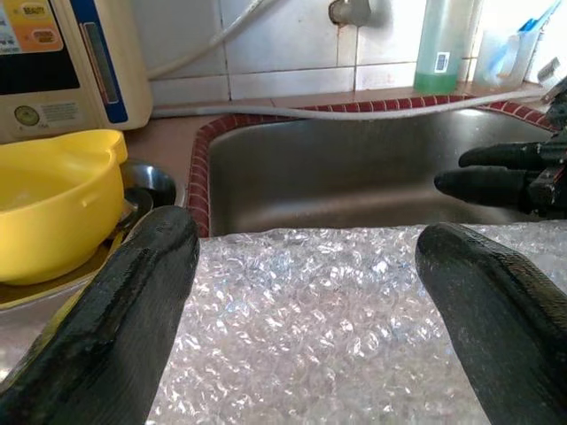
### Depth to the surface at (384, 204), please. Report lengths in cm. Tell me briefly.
From the lens, the surface at (384, 204) is about 53.0 centimetres away.

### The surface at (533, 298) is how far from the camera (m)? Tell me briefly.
In camera coordinates, the surface at (533, 298) has a depth of 0.064 metres.

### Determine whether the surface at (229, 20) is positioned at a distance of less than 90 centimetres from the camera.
yes

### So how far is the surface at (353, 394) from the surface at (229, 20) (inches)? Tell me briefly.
The estimated distance from the surface at (229, 20) to the surface at (353, 394) is 18.5 inches.

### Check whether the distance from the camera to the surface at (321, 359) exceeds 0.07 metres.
yes

